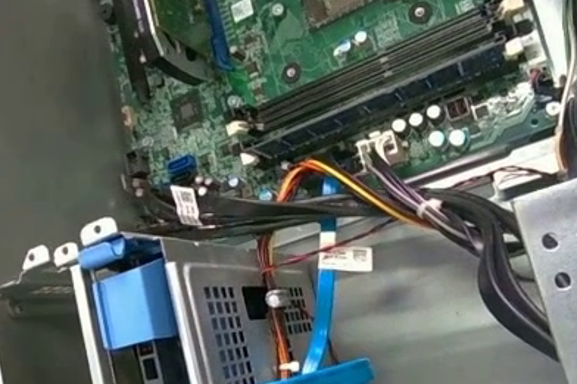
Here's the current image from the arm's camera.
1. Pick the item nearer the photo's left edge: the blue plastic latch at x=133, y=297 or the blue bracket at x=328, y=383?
the blue plastic latch
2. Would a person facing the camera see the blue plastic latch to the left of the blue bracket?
no
